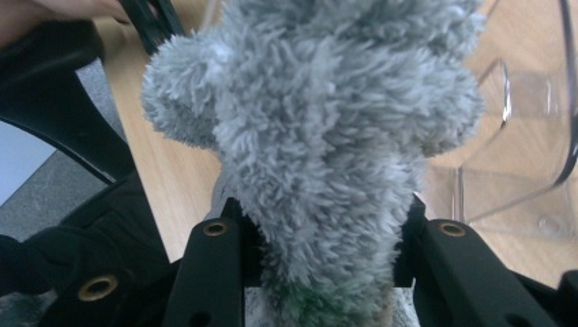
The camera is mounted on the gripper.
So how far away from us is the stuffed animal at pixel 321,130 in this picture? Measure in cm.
Roughly 6.3 cm.

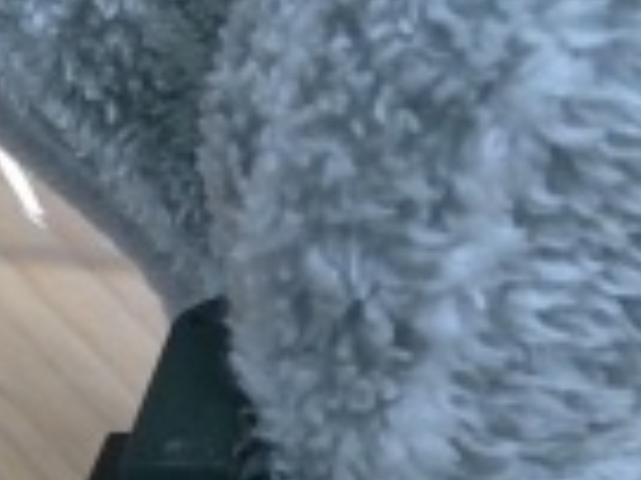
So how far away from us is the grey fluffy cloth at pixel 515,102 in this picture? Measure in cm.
Roughly 6.7 cm.

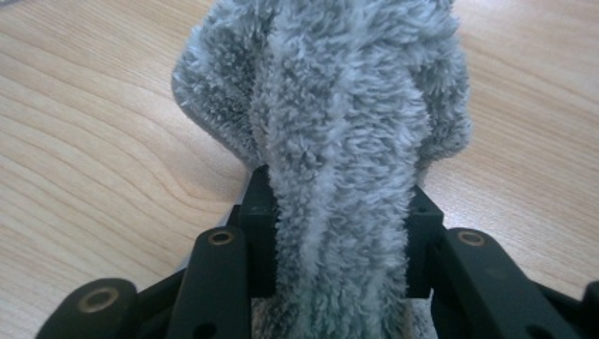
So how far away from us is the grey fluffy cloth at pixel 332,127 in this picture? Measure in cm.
Roughly 6.9 cm.

